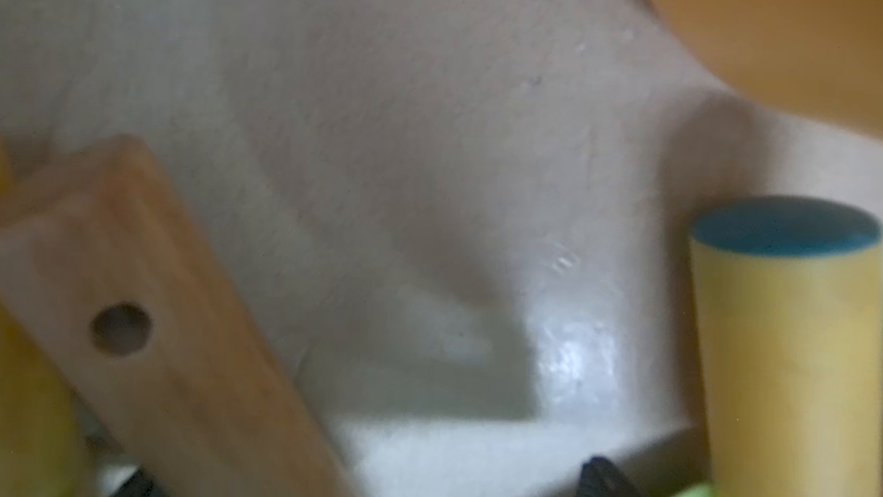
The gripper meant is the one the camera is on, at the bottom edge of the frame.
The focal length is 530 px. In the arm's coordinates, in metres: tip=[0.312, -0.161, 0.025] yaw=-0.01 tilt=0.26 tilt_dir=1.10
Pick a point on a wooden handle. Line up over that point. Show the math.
Wooden handle: pixel (177, 361)
Spot straight below the gripper: (391, 452)
Offset right in the picture ≈ -0.029 m
Offset up in the picture ≈ 0.037 m
Picture right, in the arm's axes = (cos(yaw), sin(yaw)) = (cos(-0.01), sin(-0.01)) = (1.000, -0.010)
Picture up, in the arm's axes = (-sin(yaw), cos(yaw)) = (0.010, 1.000)
Move = offset right × picture right + offset up × picture up = -0.029 × (1.000, -0.010) + 0.037 × (0.010, 1.000) = (-0.029, 0.037) m
Goal = tip + move = (0.312, -0.161) + (-0.029, 0.037) = (0.283, -0.124) m
Distance to move = √((-0.029)² + 0.037²) = 0.047 m
Lined up already (within 0.02 m)? 0.047 ≥ 0.02, so no
